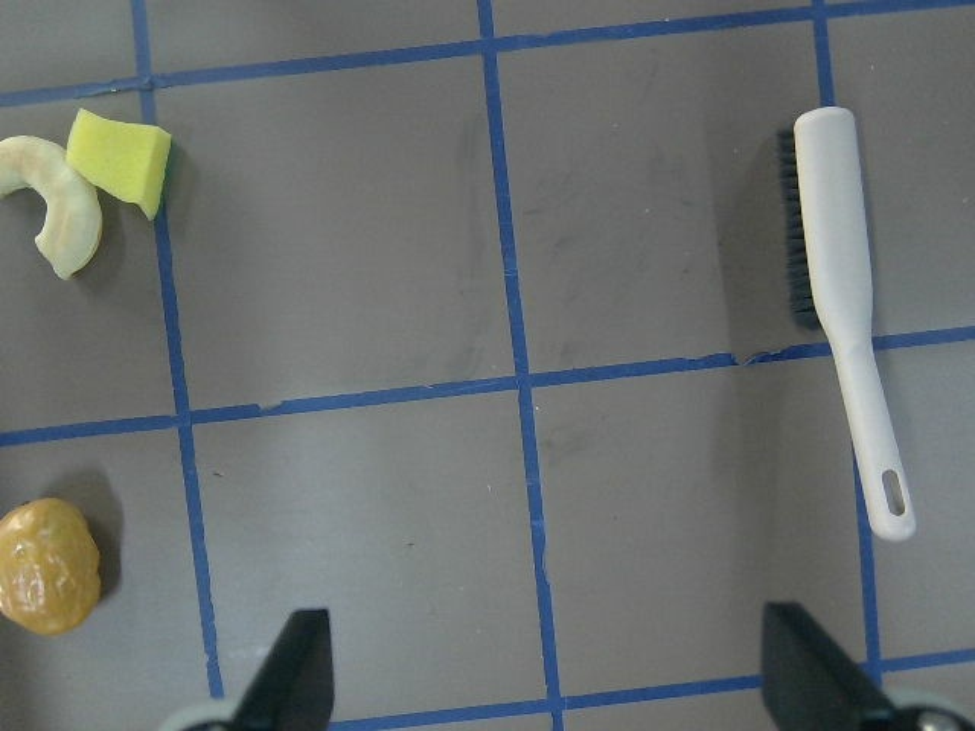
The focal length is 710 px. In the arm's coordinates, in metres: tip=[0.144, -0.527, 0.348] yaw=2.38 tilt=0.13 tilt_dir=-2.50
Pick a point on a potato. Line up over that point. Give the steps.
Potato: pixel (46, 568)
Where the gripper would land: (502, 459)
Offset right in the image ≈ -0.300 m
Offset up in the image ≈ -0.059 m
Image right, in the arm's axes = (cos(yaw), sin(yaw)) = (cos(2.38), sin(2.38)) = (-0.724, 0.690)
Image up, in the arm's axes = (-sin(yaw), cos(yaw)) = (-0.690, -0.724)
Move = offset right × image right + offset up × image up = -0.300 × (-0.724, 0.690) + (-0.059) × (-0.690, -0.724) = (0.258, -0.164) m
Goal = tip + move = (0.144, -0.527) + (0.258, -0.164) = (0.402, -0.691) m
Distance to move = √(0.258² + (-0.164)²) = 0.306 m
Lined up before moving (within 0.02 m)? 0.306 ≥ 0.02, so no
